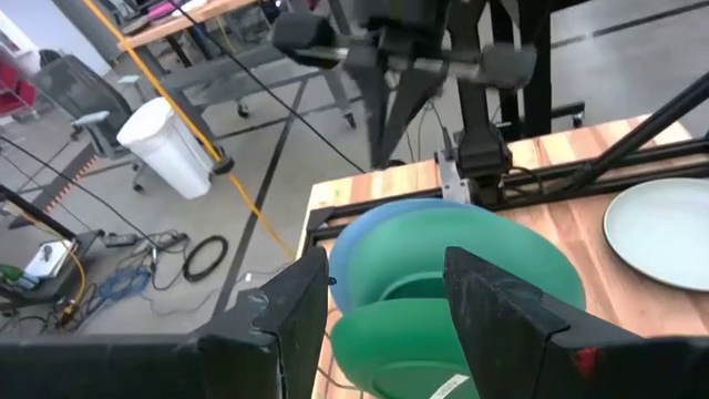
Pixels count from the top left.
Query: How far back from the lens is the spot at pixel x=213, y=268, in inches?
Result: Looks like 79.7 inches.
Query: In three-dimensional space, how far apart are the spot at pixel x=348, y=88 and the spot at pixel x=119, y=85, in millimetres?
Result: About 1915 millimetres apart.
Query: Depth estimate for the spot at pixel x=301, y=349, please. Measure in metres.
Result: The depth is 0.073 metres.
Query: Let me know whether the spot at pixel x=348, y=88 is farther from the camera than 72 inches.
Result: yep
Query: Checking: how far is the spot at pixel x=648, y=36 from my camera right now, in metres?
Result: 2.108 metres.
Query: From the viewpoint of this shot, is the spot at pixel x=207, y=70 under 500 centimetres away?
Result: yep
